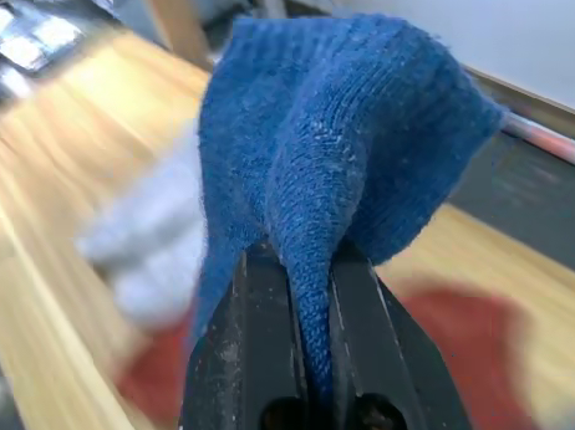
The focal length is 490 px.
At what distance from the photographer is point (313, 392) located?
0.068m

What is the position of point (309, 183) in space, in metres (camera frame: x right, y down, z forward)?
(0.004, -0.006, 0.084)

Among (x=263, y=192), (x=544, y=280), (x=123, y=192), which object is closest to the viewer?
(x=263, y=192)

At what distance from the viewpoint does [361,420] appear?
2.40 inches

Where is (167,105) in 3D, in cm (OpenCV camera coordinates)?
(-12.7, -11.6, 50.2)

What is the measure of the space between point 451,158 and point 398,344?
50 mm

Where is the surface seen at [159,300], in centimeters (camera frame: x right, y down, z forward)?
(-9.1, 6.0, 34.1)

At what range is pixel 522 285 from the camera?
30.3 centimetres

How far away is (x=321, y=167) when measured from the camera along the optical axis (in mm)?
86

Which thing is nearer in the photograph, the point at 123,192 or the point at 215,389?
the point at 215,389

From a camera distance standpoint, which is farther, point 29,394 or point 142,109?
point 142,109

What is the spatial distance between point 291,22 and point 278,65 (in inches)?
0.45

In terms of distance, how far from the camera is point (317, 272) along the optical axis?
0.249 feet

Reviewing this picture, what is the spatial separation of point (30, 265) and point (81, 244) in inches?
1.89

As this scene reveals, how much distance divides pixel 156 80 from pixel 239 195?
467mm

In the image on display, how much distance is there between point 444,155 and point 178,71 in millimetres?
488

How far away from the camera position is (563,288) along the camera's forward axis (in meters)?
0.297

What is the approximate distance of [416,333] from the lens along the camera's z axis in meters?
0.069

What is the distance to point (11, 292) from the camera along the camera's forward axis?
15.01 inches

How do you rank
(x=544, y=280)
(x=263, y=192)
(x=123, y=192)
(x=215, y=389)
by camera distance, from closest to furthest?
(x=215, y=389)
(x=263, y=192)
(x=544, y=280)
(x=123, y=192)

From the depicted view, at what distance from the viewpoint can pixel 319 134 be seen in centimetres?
8.8

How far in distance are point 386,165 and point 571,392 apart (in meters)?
0.229

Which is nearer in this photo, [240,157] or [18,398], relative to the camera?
[240,157]
